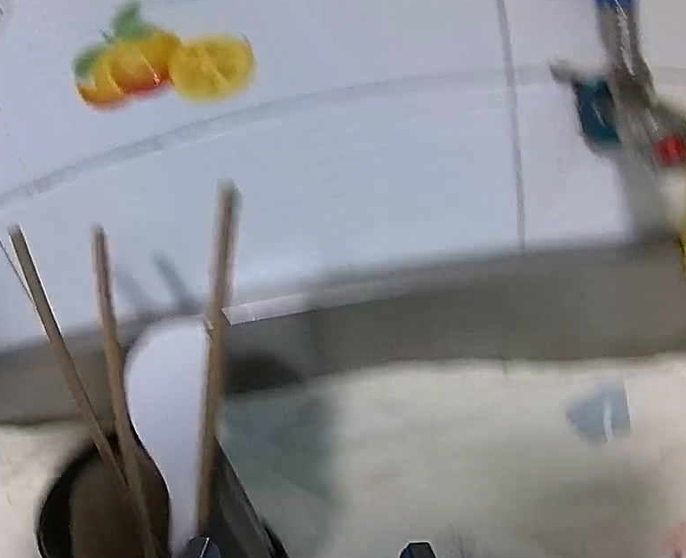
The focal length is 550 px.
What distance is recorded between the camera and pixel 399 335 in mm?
333

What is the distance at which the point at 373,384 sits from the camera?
1.122ft

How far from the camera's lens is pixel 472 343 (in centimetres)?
33.6

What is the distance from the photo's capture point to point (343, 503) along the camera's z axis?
32.0 cm

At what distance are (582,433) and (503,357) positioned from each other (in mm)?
71

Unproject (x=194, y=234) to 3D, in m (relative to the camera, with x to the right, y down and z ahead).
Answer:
(-0.090, -0.030, 0.326)

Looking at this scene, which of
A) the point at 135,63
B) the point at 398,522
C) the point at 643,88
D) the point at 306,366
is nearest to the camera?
the point at 643,88

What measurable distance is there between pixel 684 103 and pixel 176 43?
0.956 ft

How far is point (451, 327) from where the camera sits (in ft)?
1.08

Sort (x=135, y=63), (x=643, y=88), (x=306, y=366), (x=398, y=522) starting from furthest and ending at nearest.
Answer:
(x=306, y=366) > (x=398, y=522) > (x=135, y=63) > (x=643, y=88)

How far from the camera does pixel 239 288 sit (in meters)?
0.34

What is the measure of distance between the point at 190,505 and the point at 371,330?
15.0 centimetres

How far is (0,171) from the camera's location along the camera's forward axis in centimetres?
29.4

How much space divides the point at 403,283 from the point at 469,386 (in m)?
0.08

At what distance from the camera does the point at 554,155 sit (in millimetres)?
302

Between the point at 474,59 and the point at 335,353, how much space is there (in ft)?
0.64

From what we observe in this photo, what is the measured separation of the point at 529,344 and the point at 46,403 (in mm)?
344

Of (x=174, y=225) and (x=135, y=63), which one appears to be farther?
(x=174, y=225)

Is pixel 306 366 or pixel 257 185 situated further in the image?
pixel 306 366

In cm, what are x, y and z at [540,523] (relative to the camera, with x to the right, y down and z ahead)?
(11.8, 13.6, 27.8)

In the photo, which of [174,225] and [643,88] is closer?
[643,88]

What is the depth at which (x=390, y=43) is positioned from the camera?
0.27 metres

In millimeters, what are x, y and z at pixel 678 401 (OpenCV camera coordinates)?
(225, 67, 307)
